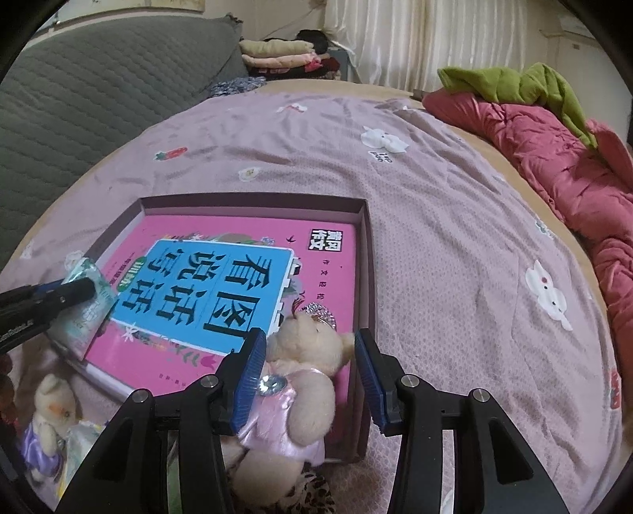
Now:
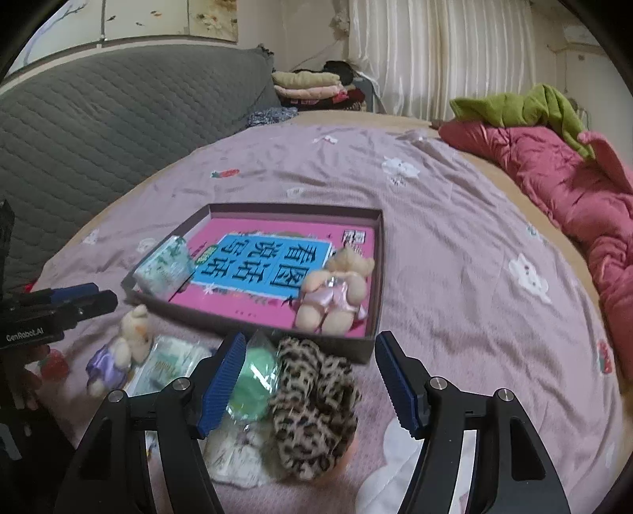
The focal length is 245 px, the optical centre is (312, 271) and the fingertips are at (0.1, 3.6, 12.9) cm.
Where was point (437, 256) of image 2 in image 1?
[443, 268]
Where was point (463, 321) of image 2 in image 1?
[480, 376]
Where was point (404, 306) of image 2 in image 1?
[403, 360]
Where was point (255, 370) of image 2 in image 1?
out of view
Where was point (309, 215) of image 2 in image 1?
[264, 208]
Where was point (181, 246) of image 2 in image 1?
[89, 271]
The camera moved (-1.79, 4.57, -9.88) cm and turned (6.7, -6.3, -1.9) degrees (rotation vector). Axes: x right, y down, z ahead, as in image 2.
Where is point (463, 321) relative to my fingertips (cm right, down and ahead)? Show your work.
Match in image 1: (480, 376)
Lens distortion: too large to triangulate
Depth ≈ 21.4 cm
Right of the camera ≈ 15.5 cm
Down from the camera ≈ 5.2 cm
From the fingertips = (right, down, depth) − fingertips = (15.5, 5.2, 21.4) − (0.1, 3.6, 12.9) = (15.4, 1.6, 8.5) cm
Is that point where the fingertips would close? no
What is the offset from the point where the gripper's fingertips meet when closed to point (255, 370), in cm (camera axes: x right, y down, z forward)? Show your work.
Match in image 1: out of view, so can't triangulate
Depth ≈ 14.9 cm
Right of the camera ≈ -3.8 cm
Down from the camera ≈ 6.6 cm
From the fingertips = (right, down, depth) − fingertips = (-3.8, 6.6, 14.9) − (0.1, 3.6, 12.9) = (-3.9, 3.0, 2.0) cm
Is that point where the fingertips would close? no
